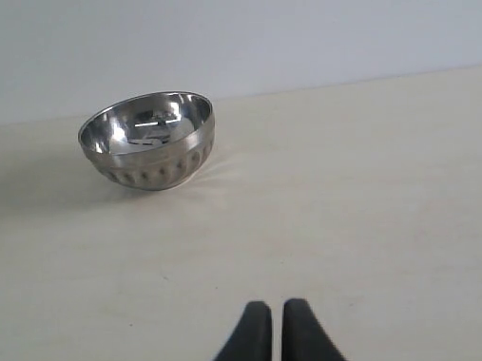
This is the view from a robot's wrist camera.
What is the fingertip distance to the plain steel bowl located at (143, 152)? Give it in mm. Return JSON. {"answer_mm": 335}
